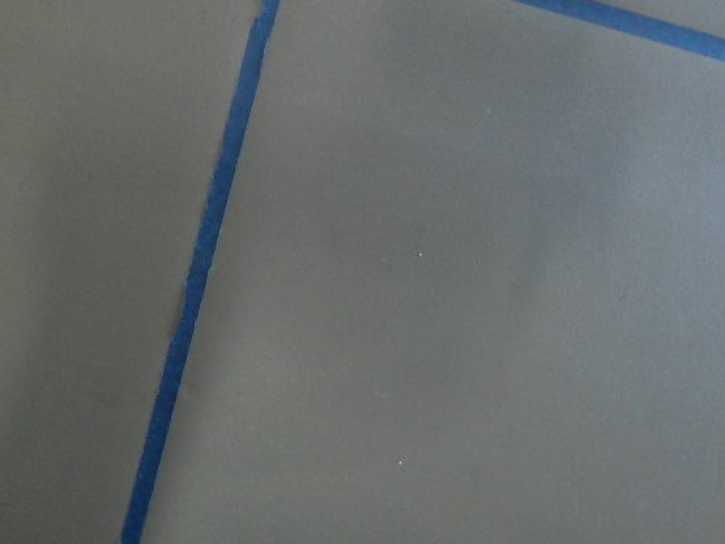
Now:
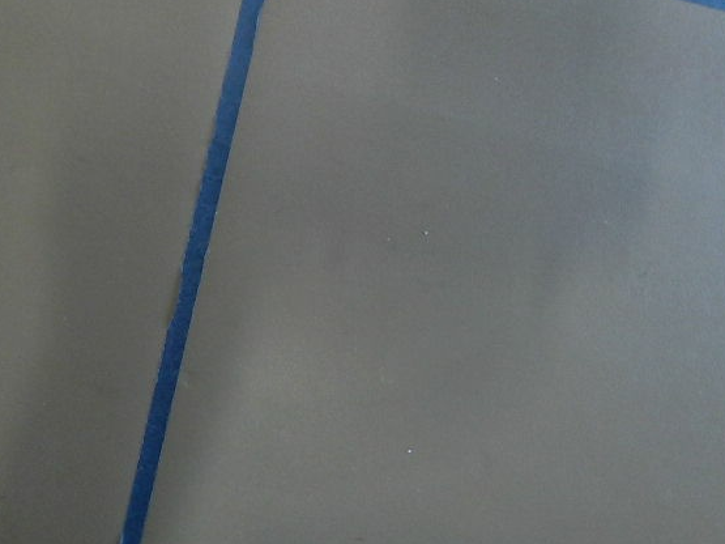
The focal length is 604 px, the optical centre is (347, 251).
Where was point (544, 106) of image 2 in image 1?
[532, 138]
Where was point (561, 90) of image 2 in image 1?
[548, 124]
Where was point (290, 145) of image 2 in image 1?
[293, 168]
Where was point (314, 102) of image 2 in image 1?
[316, 128]
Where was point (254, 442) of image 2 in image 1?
[251, 452]
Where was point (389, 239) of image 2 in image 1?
[385, 260]
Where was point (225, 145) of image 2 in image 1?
[230, 167]
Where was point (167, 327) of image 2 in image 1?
[170, 340]
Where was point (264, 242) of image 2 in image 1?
[266, 260]
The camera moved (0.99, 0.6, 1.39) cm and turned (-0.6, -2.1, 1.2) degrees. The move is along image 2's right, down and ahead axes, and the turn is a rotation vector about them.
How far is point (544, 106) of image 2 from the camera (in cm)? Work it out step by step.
Same point in image 1: (532, 138)
Lens distortion: small
Corrected for the turn = (532, 138) rotated by (0.6, 2.1, -1.2) degrees = (554, 126)
Parallax in y = 126 - 106 = 20 px
Pixels from centre = 126 - 251 = -125 px
Depth = (focal length * move down - pixels from centre * move ahead) / parallax = (604 * 0.6 - (-125) * 1.39) / 20 = (362.4 - (-173.75)) / 20 = 536.15 / 20 = 26.8 cm
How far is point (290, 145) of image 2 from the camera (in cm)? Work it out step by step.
Same point in image 1: (293, 168)
Lens distortion: small
Corrected for the turn = (293, 168) rotated by (0.6, 2.1, -1.2) degrees = (313, 163)
Parallax in x = 313 - 290 = 23 px
Pixels from centre = 313 - 347 = -34 px
Depth = (focal length * move right - pixels from centre * move ahead) / parallax = (604 * 0.99 - (-34) * 1.39) / 23 = (597.96 - (-47.26)) / 23 = 645.22 / 23 = 28.1 cm
